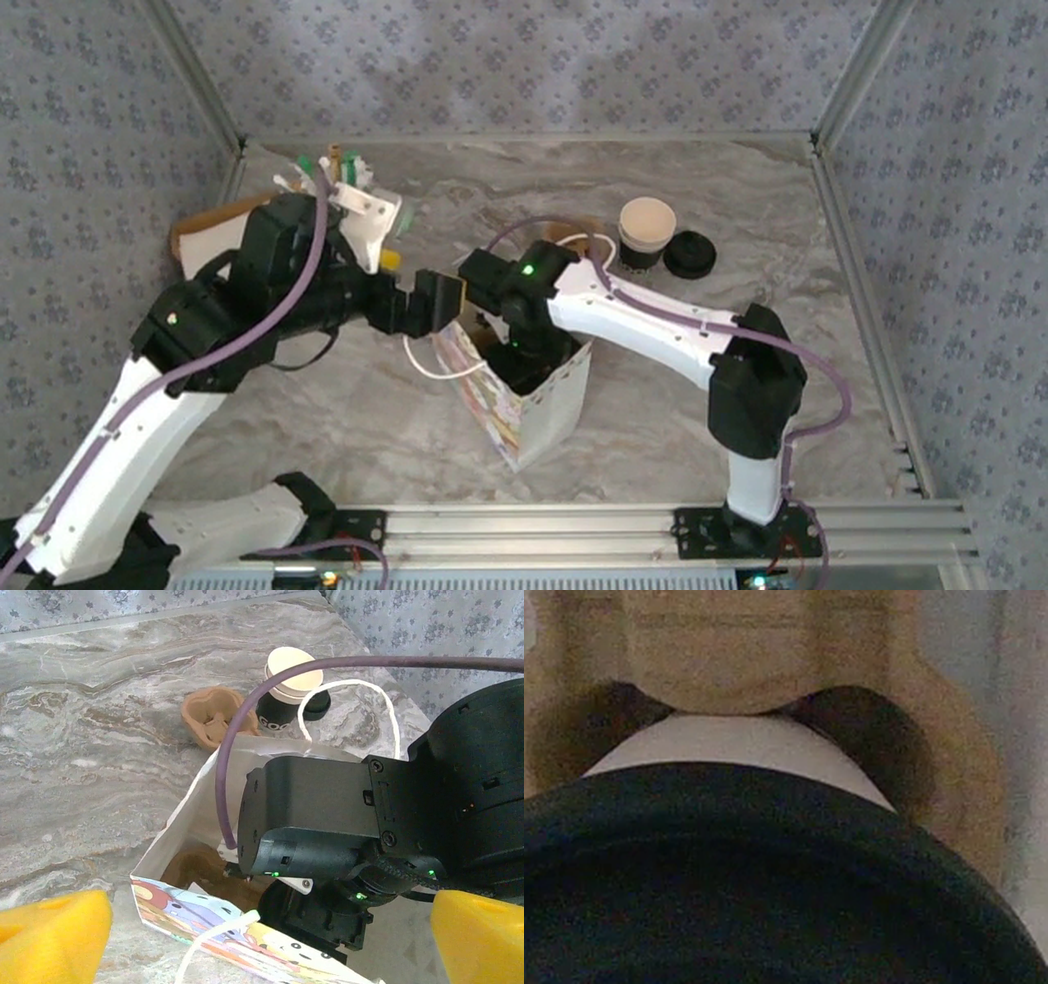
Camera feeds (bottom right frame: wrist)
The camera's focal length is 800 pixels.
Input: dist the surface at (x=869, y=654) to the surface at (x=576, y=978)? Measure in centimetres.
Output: 8.6 cm.
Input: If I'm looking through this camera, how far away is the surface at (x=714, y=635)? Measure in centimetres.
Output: 13.7 cm.
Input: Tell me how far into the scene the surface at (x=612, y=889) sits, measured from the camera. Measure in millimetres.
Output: 82 mm.
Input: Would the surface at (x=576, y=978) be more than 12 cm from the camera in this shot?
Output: No.
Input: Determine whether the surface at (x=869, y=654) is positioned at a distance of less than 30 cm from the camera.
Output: Yes.
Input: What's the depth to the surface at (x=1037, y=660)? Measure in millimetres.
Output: 180 mm.
